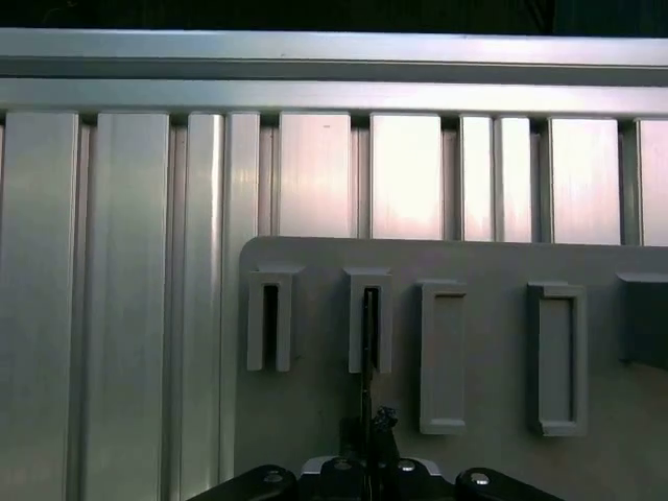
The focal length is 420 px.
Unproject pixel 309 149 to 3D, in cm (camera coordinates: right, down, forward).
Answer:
(-1.0, -4.6, 17.8)

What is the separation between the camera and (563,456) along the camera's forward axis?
0.17 m

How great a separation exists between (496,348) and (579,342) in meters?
0.03

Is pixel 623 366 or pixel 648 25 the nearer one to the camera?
pixel 623 366

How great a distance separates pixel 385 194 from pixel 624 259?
4.12 inches

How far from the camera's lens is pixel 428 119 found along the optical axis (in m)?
0.18

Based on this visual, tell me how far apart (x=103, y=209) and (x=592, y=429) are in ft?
0.74

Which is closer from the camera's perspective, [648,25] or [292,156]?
[292,156]

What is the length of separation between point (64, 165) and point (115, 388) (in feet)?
0.32

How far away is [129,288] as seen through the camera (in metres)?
0.17

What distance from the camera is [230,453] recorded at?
0.17 metres

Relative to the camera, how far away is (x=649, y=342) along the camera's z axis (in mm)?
157

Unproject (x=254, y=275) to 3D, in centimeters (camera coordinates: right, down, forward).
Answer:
(-2.8, 0.7, 14.9)

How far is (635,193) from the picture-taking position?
0.600 ft

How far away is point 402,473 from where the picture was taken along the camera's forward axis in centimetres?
11.1

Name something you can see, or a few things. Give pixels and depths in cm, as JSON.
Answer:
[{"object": "glossy ribbed metal table", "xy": [314, 167], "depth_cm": 17.8}]

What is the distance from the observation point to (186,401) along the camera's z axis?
172 mm
